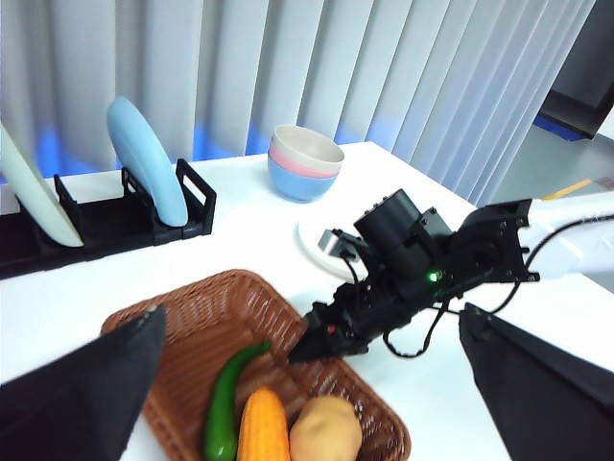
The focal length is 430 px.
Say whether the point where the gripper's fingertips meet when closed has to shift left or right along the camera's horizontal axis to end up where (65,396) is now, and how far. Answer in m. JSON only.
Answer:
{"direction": "left", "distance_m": 0.048}

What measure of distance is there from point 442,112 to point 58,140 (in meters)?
1.16

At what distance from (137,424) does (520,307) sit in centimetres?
65.6

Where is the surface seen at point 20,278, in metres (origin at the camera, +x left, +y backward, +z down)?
(0.370, -0.551, 0.059)

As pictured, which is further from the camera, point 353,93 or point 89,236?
point 353,93

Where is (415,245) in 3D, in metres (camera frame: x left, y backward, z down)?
(-0.092, -0.396, 0.013)

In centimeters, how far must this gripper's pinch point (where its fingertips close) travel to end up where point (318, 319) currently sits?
32.4

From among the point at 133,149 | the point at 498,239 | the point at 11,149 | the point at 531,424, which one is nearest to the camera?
the point at 531,424

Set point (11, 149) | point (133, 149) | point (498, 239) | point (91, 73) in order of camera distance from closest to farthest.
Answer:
point (498, 239)
point (11, 149)
point (133, 149)
point (91, 73)

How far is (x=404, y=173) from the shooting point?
115.0 cm

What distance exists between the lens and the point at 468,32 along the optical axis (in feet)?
4.33

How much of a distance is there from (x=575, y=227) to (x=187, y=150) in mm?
738

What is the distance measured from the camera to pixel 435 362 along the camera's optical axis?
24.28 inches

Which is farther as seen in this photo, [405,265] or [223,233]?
[223,233]

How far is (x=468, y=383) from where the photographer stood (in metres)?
0.60

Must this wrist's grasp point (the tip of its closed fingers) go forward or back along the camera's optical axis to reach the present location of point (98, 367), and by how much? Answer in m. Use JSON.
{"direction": "back", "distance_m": 0.038}

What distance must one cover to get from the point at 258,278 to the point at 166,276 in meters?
0.15

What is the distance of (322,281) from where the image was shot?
0.70m

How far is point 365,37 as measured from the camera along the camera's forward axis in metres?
1.06

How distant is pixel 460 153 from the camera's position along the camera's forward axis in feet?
5.59

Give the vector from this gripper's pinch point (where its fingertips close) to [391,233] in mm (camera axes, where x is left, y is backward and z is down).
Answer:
(-71, -264, -24)

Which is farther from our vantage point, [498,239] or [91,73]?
[91,73]

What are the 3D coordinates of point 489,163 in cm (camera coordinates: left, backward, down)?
(-76.4, -190.5, -29.3)

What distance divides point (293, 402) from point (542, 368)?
1.395 ft

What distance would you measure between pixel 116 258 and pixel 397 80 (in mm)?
912

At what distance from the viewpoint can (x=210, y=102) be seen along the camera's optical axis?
890 millimetres

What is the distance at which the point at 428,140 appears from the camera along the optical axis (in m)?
1.53
